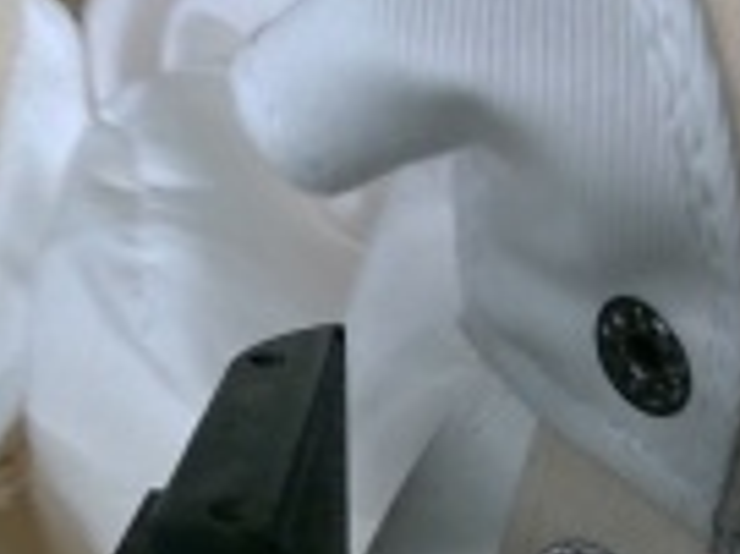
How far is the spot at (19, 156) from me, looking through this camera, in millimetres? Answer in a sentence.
Measured from the camera, the spot at (19, 156) is 248 mm away.
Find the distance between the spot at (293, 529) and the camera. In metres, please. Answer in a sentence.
The distance from the camera to the spot at (293, 529) is 0.073 m.
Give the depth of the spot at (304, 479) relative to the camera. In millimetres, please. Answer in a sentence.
The estimated depth of the spot at (304, 479) from the camera is 79 mm.
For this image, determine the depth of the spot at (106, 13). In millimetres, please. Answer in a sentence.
From where the picture was taken, the spot at (106, 13) is about 236 mm away.
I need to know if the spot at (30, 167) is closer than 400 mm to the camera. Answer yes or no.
Yes.
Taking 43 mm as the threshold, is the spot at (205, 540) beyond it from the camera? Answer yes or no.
Yes.
